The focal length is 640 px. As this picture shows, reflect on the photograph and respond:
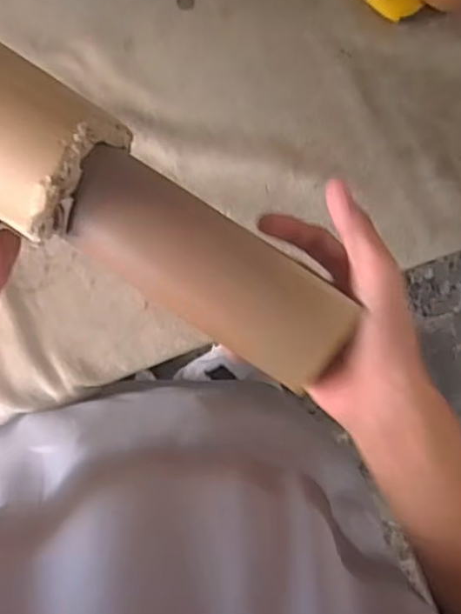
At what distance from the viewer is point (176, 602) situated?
259mm

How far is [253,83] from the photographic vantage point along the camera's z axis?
0.558m

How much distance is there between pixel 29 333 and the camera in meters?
0.568

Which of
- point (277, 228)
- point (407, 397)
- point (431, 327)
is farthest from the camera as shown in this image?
point (431, 327)

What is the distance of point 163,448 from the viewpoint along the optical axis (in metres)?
0.414

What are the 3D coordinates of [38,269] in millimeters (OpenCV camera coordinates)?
(-168, -33, 567)

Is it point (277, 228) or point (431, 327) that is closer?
point (277, 228)

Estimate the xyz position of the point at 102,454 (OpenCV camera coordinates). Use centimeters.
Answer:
(-8.2, 9.4, 41.1)

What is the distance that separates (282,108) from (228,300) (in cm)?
28.3

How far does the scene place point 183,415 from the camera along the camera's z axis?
0.486 m

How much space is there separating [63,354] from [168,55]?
0.914 ft

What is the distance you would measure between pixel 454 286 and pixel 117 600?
1.142 m

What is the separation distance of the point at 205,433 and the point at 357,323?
164mm

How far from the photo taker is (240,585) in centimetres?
27.1

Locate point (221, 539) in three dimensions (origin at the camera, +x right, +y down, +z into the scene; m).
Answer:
(-0.004, 0.112, 0.307)

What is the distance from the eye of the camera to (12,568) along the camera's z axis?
299 mm

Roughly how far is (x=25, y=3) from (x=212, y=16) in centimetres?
16.1

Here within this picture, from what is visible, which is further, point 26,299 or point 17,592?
point 26,299

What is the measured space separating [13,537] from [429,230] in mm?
415

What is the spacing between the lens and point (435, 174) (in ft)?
1.835

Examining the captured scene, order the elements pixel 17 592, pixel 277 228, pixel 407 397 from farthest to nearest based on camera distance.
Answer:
pixel 277 228 > pixel 407 397 > pixel 17 592

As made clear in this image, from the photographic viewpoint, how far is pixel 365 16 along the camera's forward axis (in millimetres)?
553

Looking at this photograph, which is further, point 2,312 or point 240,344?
point 2,312
